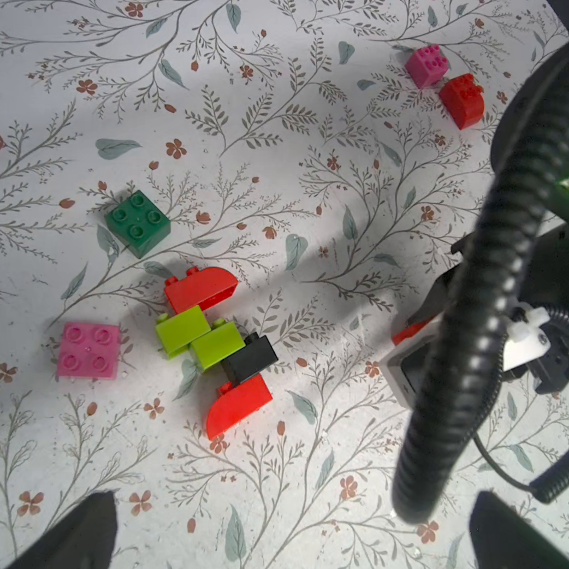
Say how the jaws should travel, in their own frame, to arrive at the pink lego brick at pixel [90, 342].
Left: 0.125 m, down: 0.039 m, forward: 0.135 m

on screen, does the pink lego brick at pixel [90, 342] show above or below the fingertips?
Above

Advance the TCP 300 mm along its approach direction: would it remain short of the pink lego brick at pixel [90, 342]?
No

